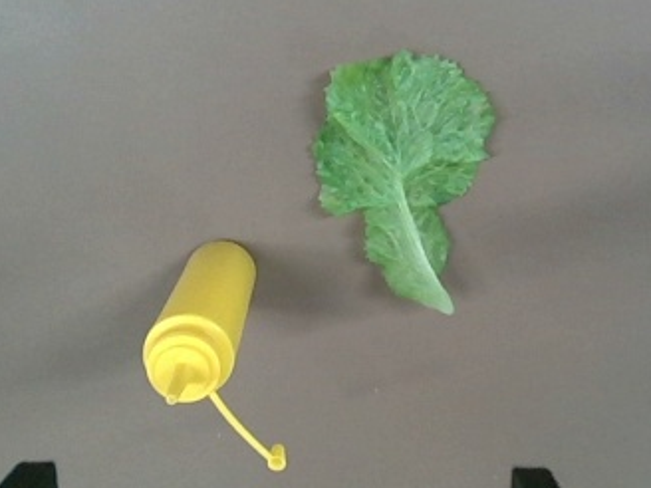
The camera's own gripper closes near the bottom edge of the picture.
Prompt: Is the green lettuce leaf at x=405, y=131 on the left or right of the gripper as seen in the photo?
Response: right

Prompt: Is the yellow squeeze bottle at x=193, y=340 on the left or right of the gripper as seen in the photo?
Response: left

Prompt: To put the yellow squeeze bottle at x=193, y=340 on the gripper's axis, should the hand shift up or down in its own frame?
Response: down

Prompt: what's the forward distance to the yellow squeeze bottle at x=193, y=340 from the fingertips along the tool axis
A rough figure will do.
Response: 22 centimetres

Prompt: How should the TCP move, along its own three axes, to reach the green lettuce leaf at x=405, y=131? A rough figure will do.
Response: 5 centimetres to the right, 7 centimetres up and 34 centimetres forward

